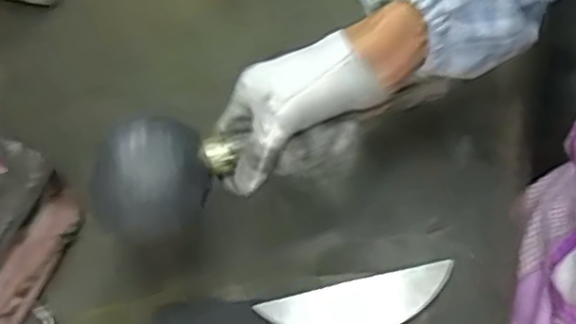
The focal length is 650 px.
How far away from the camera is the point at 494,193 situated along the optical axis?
512mm

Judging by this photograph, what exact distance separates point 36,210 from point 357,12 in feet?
1.125

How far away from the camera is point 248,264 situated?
510mm

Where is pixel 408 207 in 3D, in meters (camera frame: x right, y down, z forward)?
(0.096, 0.035, 0.518)

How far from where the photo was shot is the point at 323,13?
64.3cm

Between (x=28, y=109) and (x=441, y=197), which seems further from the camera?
(x=28, y=109)

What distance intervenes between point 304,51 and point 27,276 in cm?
26.0

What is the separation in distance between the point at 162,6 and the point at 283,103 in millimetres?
314

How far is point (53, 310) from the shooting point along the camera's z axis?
19.94 inches

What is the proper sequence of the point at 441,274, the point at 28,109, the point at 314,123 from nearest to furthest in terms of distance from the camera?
the point at 314,123 → the point at 441,274 → the point at 28,109

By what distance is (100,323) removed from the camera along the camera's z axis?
499mm

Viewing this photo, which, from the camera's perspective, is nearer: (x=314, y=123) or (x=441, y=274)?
(x=314, y=123)

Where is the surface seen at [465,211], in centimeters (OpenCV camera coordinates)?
(14.0, 3.8, 50.7)

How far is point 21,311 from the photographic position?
0.497 meters

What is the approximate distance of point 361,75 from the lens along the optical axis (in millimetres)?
401

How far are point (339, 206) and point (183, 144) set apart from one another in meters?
0.175

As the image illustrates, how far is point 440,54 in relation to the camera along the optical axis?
0.424 metres

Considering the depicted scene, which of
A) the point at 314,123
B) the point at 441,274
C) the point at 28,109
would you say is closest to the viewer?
the point at 314,123

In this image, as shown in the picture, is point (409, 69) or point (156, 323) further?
point (156, 323)

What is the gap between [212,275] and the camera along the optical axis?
507 mm

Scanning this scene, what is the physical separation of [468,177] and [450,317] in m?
0.114

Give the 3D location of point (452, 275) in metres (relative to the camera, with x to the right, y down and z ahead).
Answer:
(0.122, 0.082, 0.481)

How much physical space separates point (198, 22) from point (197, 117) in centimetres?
11.1
